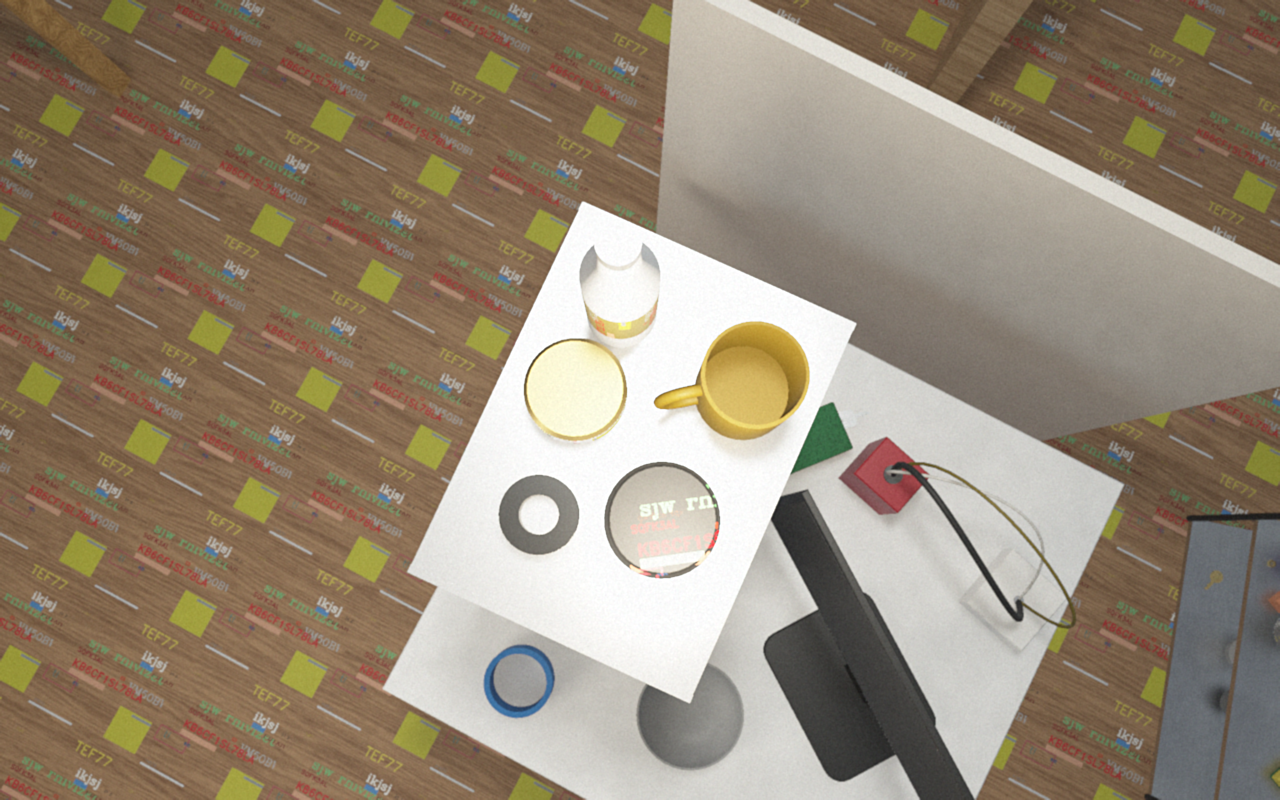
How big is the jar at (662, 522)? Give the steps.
Actual size ≈ 8.6 cm
Endpoints: (662, 461), (662, 578)
Apparent size = 578 − 461 = 117 px
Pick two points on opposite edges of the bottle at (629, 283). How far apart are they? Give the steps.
Actual size ≈ 5.8 cm
Endpoints: (579, 283), (660, 283)
Apparent size = 660 − 579 = 81 px
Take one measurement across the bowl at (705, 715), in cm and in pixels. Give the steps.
Actual size ≈ 14.3 cm
Endpoints: (641, 737), (742, 703)
Apparent size = √((742 − 641)² + (737 − 703)²) = 107 px
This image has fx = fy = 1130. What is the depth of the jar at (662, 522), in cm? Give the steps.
Distance = focal length × actual size / apparent size = 1130 × 8.6 / 117 = 83.1 cm
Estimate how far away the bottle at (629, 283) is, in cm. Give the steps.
Distance = focal length × actual size / apparent size = 1130 × 5.8 / 81 = 80.9 cm
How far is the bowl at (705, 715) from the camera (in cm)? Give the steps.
Distance = focal length × actual size / apparent size = 1130 × 14.3 / 107 = 151.0 cm
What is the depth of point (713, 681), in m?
1.547
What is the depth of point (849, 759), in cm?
153.9
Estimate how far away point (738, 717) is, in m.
1.526
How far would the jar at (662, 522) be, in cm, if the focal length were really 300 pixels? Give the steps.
Distance = focal length × actual size / apparent size = 300 × 8.6 / 117 = 22.1 cm
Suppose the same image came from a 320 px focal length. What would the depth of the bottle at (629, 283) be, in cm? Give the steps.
Distance = focal length × actual size / apparent size = 320 × 5.8 / 81 = 22.9 cm
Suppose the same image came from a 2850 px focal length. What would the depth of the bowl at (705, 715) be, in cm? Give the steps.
Distance = focal length × actual size / apparent size = 2850 × 14.3 / 107 = 380.9 cm
